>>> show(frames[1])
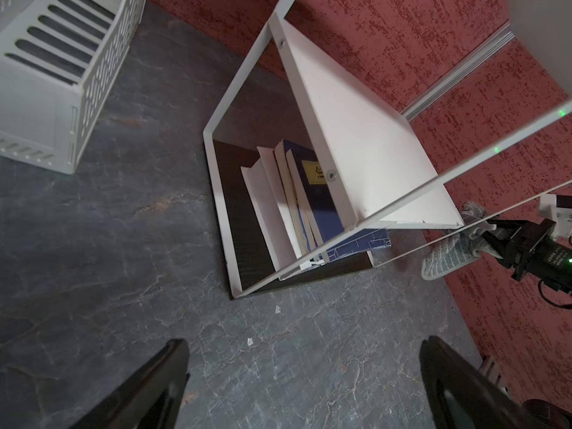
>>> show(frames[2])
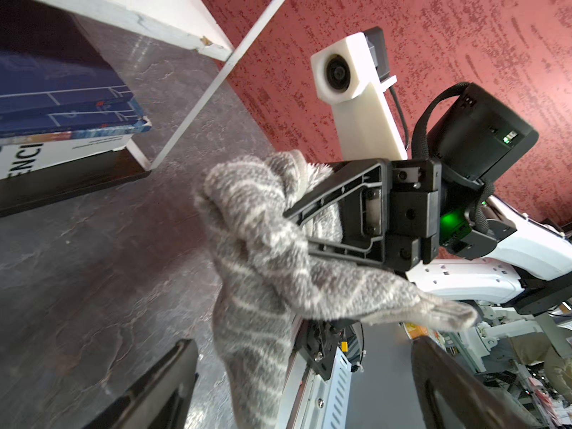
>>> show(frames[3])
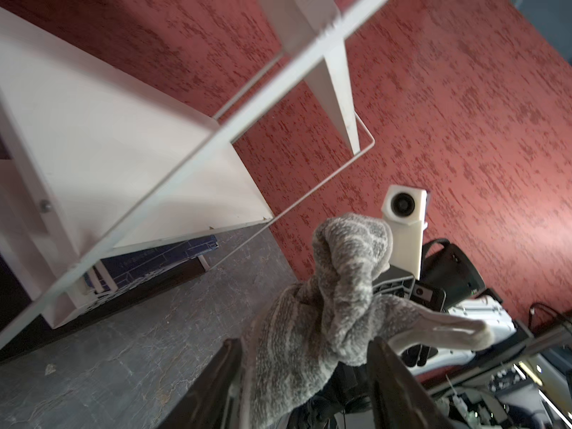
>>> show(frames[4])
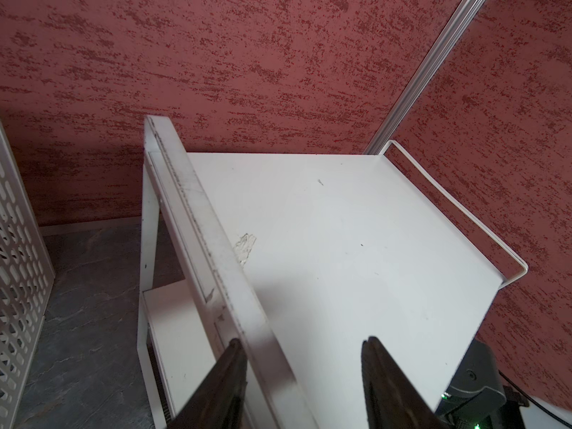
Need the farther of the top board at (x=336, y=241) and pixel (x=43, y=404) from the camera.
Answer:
Pixel (x=43, y=404).
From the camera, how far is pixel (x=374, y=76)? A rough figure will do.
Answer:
58 centimetres.
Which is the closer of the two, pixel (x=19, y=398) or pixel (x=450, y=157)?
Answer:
Pixel (x=19, y=398).
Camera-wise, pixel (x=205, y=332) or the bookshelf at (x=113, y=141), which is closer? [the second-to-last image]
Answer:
The bookshelf at (x=113, y=141).
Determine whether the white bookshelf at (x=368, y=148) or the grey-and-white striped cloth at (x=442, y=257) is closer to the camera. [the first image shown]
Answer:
The white bookshelf.
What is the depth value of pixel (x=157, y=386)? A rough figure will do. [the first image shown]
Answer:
8 centimetres.
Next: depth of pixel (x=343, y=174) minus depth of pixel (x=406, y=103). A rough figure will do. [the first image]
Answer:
-64 centimetres.
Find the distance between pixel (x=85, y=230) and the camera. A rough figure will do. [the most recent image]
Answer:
47 centimetres.
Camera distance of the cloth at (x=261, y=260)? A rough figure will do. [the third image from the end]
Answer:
10 centimetres.
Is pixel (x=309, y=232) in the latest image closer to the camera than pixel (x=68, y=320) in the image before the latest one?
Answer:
Yes.
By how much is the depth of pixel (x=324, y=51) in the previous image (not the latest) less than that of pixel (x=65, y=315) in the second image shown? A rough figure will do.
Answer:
9 centimetres.
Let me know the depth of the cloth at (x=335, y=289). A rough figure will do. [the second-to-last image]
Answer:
13 centimetres.
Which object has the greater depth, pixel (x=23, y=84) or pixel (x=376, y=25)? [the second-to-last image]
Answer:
Pixel (x=376, y=25).
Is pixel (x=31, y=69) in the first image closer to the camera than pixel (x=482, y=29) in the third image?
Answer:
Yes.
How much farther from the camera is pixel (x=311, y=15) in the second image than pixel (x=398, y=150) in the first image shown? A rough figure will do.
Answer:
28 centimetres.
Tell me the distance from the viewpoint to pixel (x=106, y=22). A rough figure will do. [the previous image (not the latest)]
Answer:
48 centimetres.
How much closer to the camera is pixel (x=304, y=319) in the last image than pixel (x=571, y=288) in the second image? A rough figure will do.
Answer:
17 centimetres.
